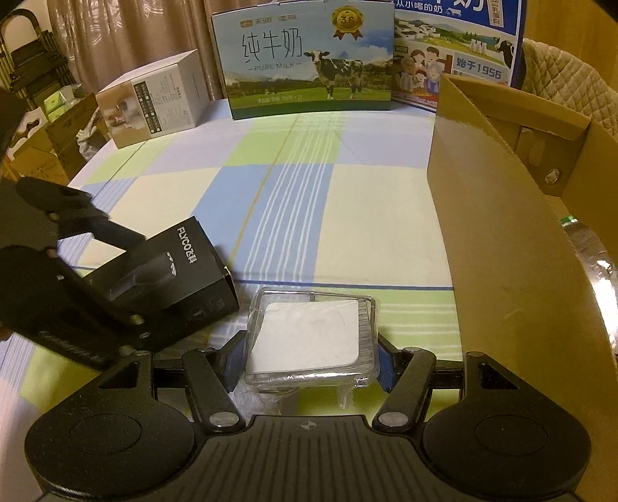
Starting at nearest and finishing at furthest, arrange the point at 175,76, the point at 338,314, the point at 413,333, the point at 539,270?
the point at 539,270 < the point at 338,314 < the point at 413,333 < the point at 175,76

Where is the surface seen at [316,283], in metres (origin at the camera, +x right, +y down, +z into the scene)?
(0.006, 0.013, 0.236)

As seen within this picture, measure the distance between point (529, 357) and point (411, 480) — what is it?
0.10 metres

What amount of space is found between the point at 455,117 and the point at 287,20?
31.3cm

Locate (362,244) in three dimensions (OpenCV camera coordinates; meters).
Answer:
(0.048, -0.021, 0.258)

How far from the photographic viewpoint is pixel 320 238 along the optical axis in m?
0.27

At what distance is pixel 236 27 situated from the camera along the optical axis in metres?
0.32

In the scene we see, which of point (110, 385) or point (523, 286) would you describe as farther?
point (523, 286)

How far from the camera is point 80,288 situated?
0.12 metres

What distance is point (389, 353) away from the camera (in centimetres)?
10.4

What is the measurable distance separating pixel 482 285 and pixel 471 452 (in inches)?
5.65

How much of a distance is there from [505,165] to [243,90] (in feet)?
1.42

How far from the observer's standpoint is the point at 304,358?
119mm

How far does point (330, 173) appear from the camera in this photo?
327 mm

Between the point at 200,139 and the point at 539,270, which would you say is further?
the point at 200,139

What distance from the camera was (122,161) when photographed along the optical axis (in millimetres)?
420

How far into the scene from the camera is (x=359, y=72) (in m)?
0.38

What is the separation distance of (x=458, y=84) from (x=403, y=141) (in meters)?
0.16

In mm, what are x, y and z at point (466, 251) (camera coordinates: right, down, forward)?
(116, -12, 190)

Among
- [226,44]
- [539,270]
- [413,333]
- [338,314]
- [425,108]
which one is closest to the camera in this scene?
[539,270]

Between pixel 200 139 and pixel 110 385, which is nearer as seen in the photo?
pixel 110 385

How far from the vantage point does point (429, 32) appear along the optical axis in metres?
0.32

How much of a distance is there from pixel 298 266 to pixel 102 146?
1.12m
